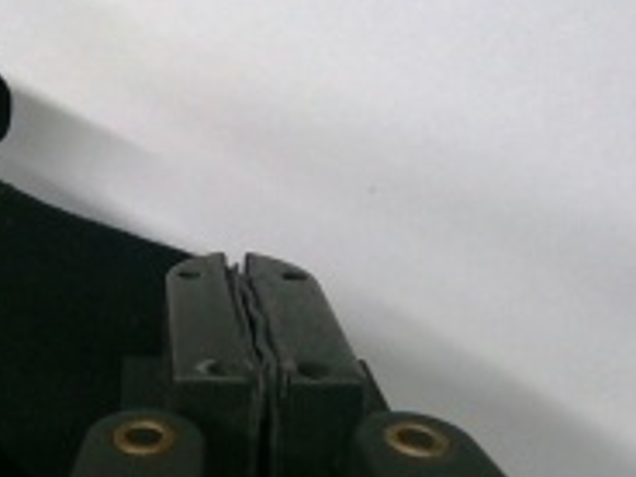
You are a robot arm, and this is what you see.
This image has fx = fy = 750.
> What's the straight distance from the surface at (426, 278) over to the surface at (437, 371)? Round it.
around 2 cm
> Looking at this photo, what's the depth of the surface at (426, 278)? Round it.
around 18 cm
> The surface at (568, 157) is how far from the camera? Round it.
around 20 cm
> How far is the surface at (540, 464) from me, looking through this camera? Round it.
around 16 cm
> Looking from the camera, how much further away is the surface at (630, 413) than the surface at (139, 468)? Round it.
around 10 cm
> how far the surface at (630, 413) from the surface at (139, 468)
Round it.
around 13 cm
